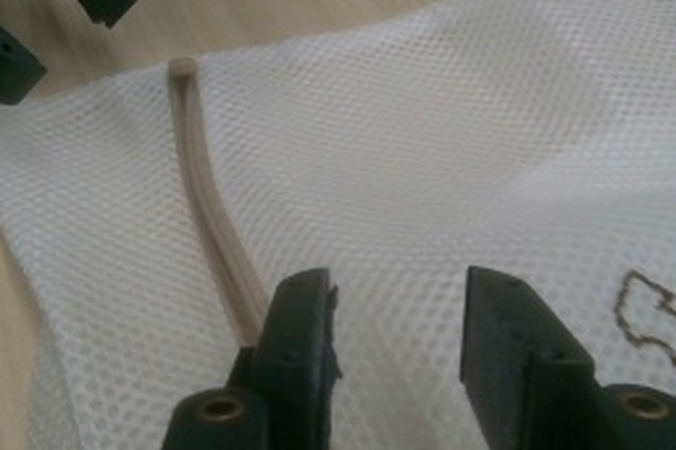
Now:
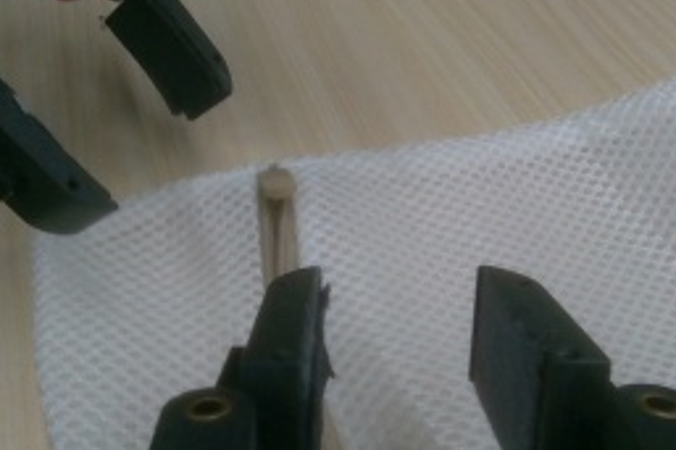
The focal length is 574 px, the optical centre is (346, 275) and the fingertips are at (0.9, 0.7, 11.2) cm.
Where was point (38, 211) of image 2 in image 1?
out of view
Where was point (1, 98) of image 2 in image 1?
out of view
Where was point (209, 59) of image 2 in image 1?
out of view
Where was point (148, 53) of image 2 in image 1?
out of view
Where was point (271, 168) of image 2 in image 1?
[178, 58]
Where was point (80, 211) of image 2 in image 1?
[15, 75]
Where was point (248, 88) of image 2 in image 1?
out of view
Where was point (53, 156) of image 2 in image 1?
out of view
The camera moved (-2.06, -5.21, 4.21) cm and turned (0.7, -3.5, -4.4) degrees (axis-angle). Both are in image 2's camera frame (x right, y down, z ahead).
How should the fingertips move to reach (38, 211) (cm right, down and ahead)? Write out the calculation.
Match in image 1: out of view, so can't triangulate
Depth by eye ≈ 13.4 cm
Right of the camera = (x - centre x) · depth / focal length = (38 - 346) · 13.4 / 574 = -7.2 cm
Down from the camera = (y - centre y) · depth / focal length = (211 - 275) · 13.4 / 574 = -1.5 cm
Offset = (right, down, depth) - fingertips = (-7.2, -1.5, 13.4) - (0.9, 0.7, 11.2) = (-8.1, -2.2, 2.2) cm
Between the fingers? no
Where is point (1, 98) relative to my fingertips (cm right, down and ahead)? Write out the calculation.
Match in image 1: out of view, so can't triangulate
Depth by eye ≈ 12.3 cm
Right of the camera = (x - centre x) · depth / focal length = (1 - 346) · 12.3 / 574 = -7.4 cm
Down from the camera = (y - centre y) · depth / focal length = (98 - 275) · 12.3 / 574 = -3.8 cm
Offset = (right, down, depth) - fingertips = (-7.4, -3.8, 12.3) - (0.9, 0.7, 11.2) = (-8.3, -4.5, 1.1) cm
Between the fingers? no
